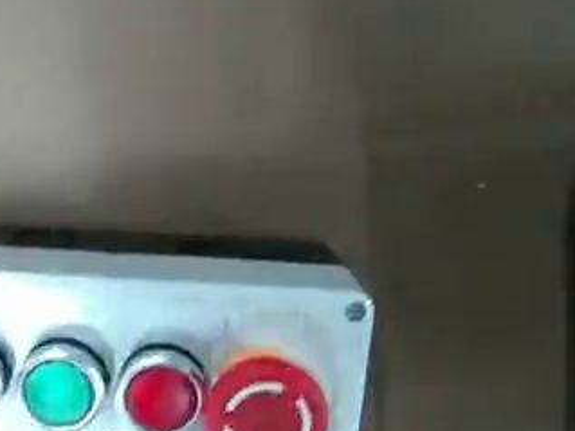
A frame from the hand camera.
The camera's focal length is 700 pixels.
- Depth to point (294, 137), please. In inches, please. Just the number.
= 11.3
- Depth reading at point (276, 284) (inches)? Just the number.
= 9.2
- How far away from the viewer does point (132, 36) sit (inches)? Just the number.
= 10.6
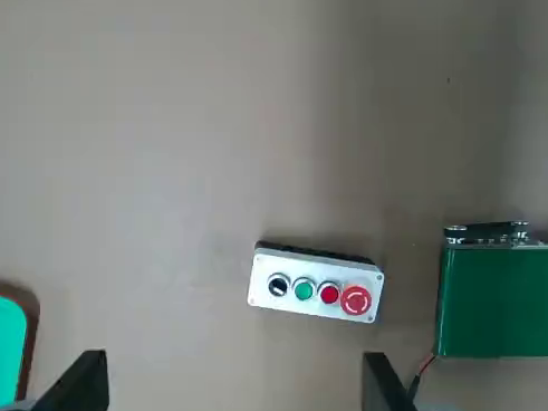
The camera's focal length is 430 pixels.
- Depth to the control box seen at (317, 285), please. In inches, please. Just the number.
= 21.9
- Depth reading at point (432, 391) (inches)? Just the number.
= 26.1
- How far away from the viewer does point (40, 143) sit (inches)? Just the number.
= 23.1
